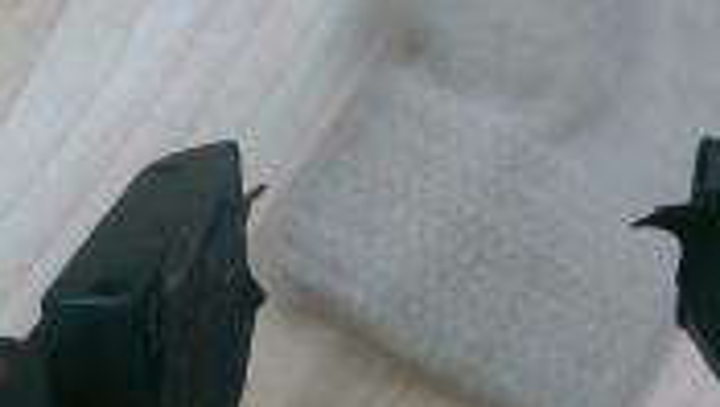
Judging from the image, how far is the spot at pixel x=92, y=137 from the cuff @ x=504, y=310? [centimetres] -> 9.4 centimetres
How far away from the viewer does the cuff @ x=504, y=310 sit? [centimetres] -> 16.9 centimetres
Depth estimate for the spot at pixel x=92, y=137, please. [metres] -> 0.194 metres
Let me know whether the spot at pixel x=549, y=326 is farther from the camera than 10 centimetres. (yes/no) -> Yes
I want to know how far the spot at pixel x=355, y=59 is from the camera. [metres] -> 0.201 metres
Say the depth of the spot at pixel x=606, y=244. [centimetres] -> 17.6 centimetres
